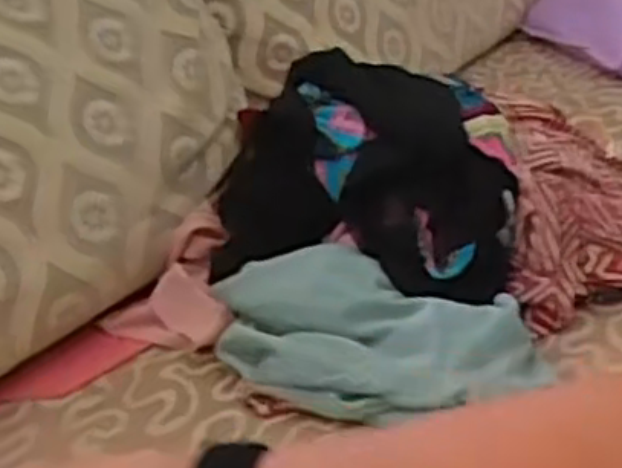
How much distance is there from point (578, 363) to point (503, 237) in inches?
4.14

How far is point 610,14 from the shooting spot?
45.23 inches

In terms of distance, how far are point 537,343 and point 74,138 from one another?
39.6cm

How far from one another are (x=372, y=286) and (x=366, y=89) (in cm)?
17.2

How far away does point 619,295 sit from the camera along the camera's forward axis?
763 mm

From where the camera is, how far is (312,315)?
29.00 inches

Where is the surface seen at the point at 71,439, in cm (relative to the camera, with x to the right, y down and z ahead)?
(-16.5, 14.2, 72.3)

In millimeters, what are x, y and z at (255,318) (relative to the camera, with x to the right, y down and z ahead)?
(-40, 62, 760)

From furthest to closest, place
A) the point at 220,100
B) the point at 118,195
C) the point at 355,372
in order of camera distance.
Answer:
1. the point at 220,100
2. the point at 118,195
3. the point at 355,372

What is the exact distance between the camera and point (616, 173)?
852 mm

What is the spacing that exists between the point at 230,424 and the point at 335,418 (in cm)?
7.9

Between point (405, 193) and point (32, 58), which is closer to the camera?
point (405, 193)

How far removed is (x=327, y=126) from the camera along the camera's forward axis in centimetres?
80.7

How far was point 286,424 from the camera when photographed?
70.4cm

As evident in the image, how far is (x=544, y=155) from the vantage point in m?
0.804

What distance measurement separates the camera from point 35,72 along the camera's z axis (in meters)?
0.824

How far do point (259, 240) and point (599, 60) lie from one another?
0.506m

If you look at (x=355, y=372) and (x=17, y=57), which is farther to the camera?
(x=17, y=57)

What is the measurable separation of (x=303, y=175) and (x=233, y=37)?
0.855 feet

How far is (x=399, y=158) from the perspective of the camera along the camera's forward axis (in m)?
0.765

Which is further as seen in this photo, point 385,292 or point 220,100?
point 220,100

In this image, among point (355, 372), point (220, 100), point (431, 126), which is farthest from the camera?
point (220, 100)

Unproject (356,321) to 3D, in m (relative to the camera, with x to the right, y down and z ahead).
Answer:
(0.033, 0.062, 0.722)
